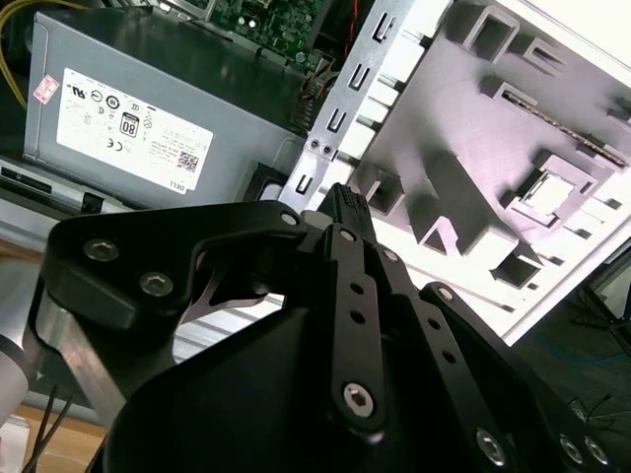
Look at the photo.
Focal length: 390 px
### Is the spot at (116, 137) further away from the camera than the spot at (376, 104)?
no

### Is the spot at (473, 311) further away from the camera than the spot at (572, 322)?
no

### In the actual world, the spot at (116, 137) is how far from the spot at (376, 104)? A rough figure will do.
22 cm

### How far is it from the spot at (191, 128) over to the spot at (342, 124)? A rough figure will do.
8 cm

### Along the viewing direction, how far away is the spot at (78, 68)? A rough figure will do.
19 cm

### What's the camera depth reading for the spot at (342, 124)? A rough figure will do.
19 cm

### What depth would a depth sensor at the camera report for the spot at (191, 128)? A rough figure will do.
20 cm

